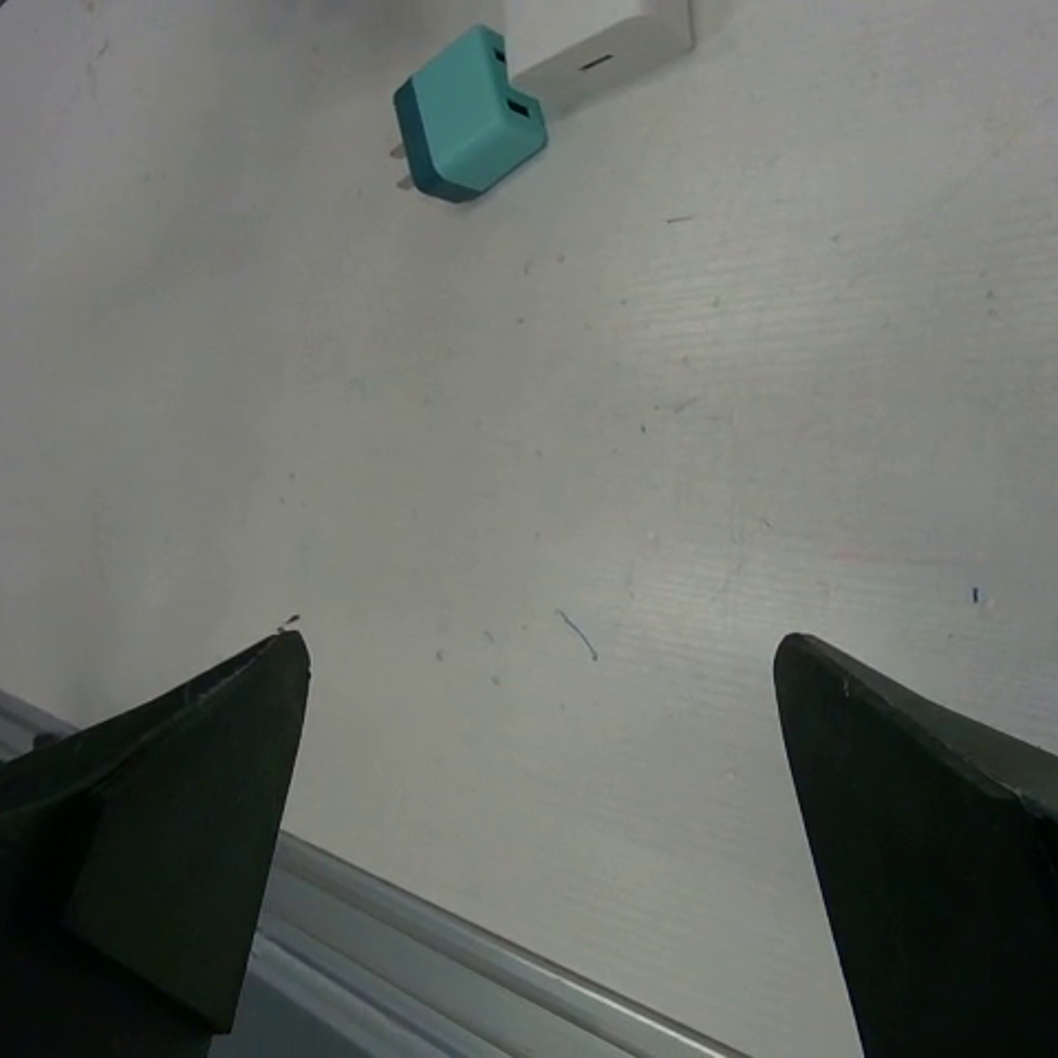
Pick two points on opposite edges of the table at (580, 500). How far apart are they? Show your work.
True size ~ 31.3 cm
Edge pixels: (580, 109), (580, 973)
Apparent size = 973 - 109 = 864 px
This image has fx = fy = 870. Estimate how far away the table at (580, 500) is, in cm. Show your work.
Distance = focal length * true size / apparent size = 870 * 31.3 / 864 = 31.5 cm
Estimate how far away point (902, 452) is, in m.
0.235
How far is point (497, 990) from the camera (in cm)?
36.1
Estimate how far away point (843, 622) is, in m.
0.250
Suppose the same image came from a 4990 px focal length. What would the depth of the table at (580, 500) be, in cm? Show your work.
Distance = focal length * true size / apparent size = 4990 * 31.3 / 864 = 180.8 cm
